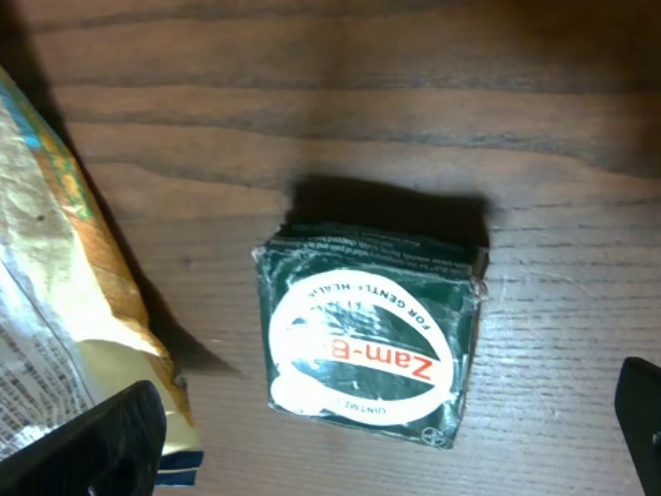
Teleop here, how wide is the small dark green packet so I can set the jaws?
Looks like 60 millimeters.
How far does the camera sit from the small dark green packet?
Looks like 118 millimeters.
